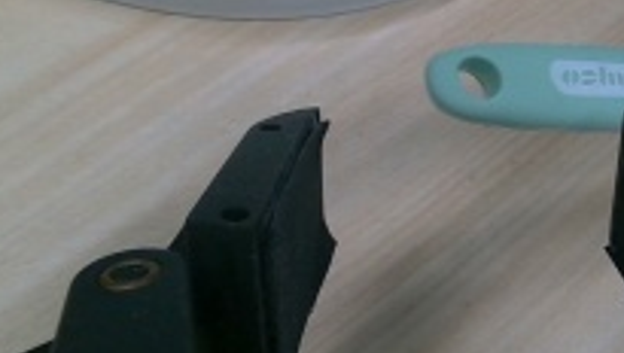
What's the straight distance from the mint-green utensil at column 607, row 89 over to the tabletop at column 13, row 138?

about 11.4 cm

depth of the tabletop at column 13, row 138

about 14.3 cm

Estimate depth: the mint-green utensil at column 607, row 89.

about 9.8 cm

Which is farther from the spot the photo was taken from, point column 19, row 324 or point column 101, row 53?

point column 101, row 53

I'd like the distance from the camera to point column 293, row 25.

about 15.8 cm

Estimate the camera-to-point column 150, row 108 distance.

about 14.8 cm

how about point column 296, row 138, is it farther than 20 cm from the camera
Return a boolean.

false

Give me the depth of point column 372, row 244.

about 13.8 cm

